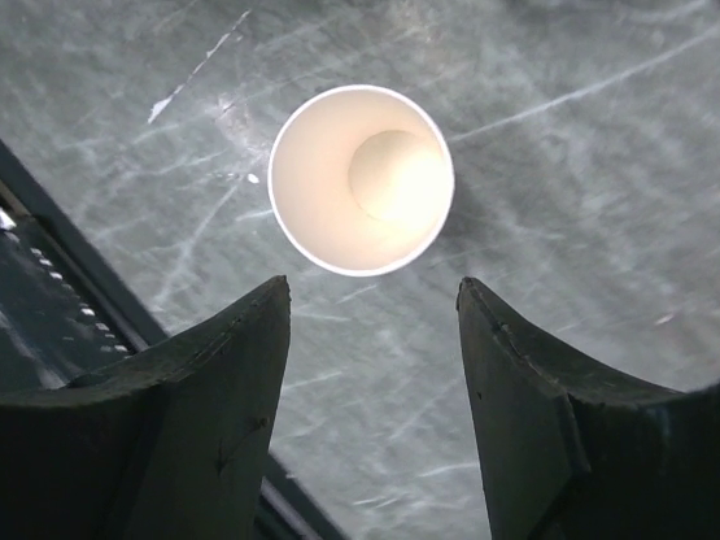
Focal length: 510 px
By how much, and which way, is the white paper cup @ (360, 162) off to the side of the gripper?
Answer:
0.017 m left
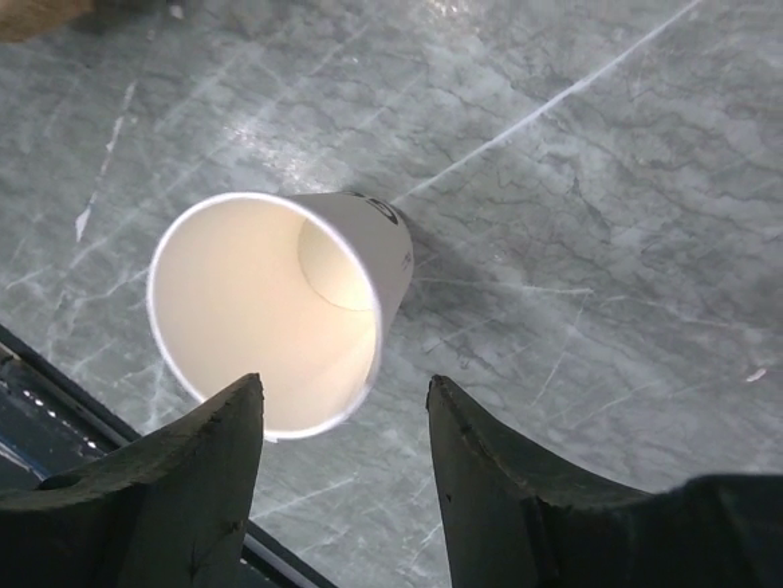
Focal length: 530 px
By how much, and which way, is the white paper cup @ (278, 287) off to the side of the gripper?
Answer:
0.038 m left
